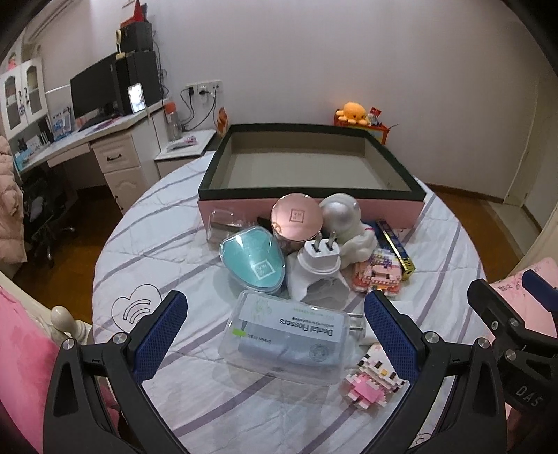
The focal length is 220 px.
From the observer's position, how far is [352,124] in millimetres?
1107

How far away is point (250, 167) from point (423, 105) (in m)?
1.639

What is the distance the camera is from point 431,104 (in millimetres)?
1112

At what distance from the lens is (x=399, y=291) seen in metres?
0.190

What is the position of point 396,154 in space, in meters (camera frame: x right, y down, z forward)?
(0.984, -0.604, 1.454)

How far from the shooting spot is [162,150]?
44.90 inches

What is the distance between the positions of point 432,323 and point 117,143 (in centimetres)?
128.0

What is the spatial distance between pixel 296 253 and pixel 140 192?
1191 millimetres

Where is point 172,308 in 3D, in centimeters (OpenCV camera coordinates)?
(-4.9, 3.7, 9.0)

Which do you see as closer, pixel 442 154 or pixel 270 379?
pixel 270 379

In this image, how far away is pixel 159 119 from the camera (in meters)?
1.055

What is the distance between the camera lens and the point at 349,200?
0.195 metres

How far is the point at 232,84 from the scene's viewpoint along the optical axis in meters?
1.122

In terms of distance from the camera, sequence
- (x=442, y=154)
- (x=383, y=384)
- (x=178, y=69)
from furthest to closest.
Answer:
(x=442, y=154) > (x=178, y=69) > (x=383, y=384)

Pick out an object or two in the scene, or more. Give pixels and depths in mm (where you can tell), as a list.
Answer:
- monitor [93, 87]
- teal case [252, 260]: 188 mm
- clear dental flosser case [286, 342]
- round pink compact [296, 218]: 185 mm
- white plug adapter [321, 258]: 167 mm

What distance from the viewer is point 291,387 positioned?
13.2 centimetres

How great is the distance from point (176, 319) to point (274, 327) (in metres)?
0.074

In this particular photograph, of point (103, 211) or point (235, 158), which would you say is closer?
point (235, 158)
